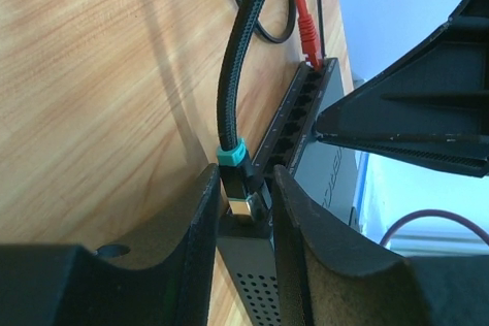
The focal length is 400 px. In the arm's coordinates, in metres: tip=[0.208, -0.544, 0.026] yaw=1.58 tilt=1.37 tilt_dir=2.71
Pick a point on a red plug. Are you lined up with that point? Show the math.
Red plug: pixel (310, 41)
Where the gripper would land if lowered straight down: (244, 180)
Error right in the picture ≈ 0.094 m
Error up in the picture ≈ 0.094 m
Picture right, in the arm's axes = (cos(yaw), sin(yaw)) = (cos(1.58), sin(1.58)) = (-0.009, 1.000)
Picture up, in the arm's axes = (-sin(yaw), cos(yaw)) = (-1.000, -0.009)
Move = error right × picture right + error up × picture up = 0.094 × (-0.009, 1.000) + 0.094 × (-1.000, -0.009) = (-0.095, 0.093) m
New position = tip + move = (0.208, -0.544) + (-0.095, 0.093) = (0.113, -0.451) m
Distance to move = √((-0.095)² + 0.093²) = 0.133 m
Lined up (within 0.02 m)? 0.133 ≥ 0.02, so no
